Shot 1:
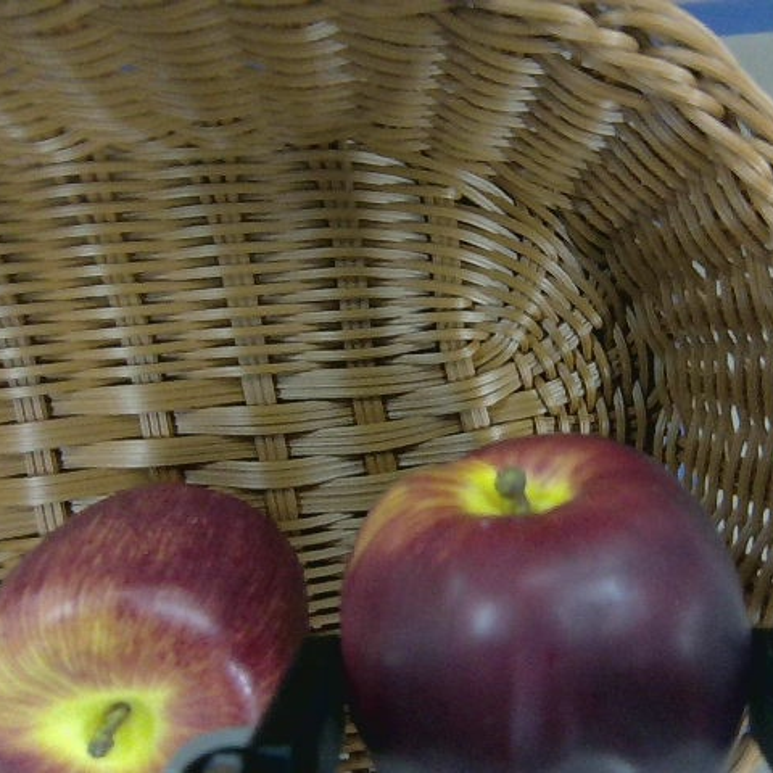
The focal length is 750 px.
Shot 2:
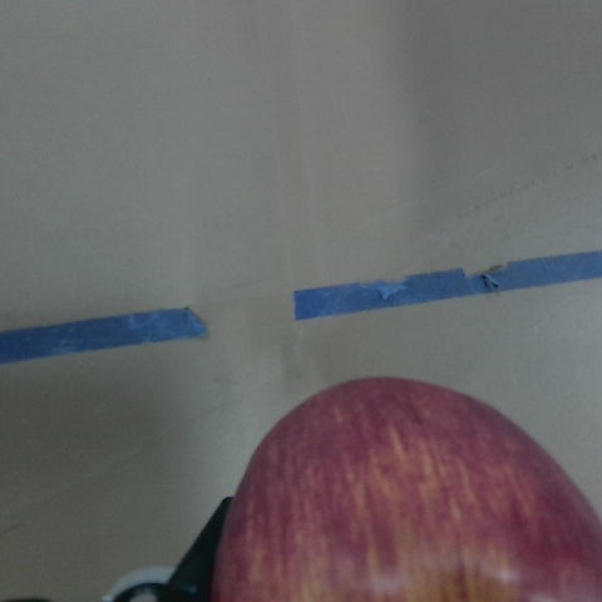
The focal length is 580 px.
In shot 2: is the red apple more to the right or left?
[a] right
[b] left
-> a
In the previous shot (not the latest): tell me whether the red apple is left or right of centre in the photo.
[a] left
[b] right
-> b
